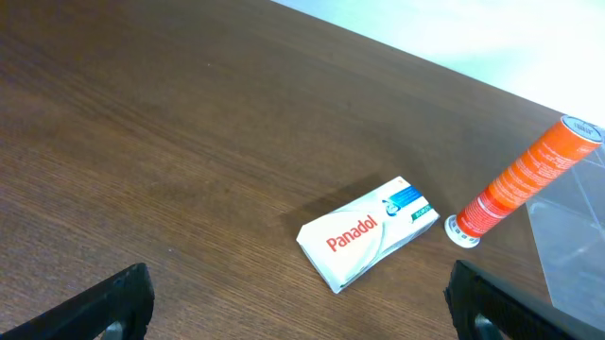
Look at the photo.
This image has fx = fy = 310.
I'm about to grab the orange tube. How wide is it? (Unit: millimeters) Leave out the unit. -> 27
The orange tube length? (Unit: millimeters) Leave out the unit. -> 137
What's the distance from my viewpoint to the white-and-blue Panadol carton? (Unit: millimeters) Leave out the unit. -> 230
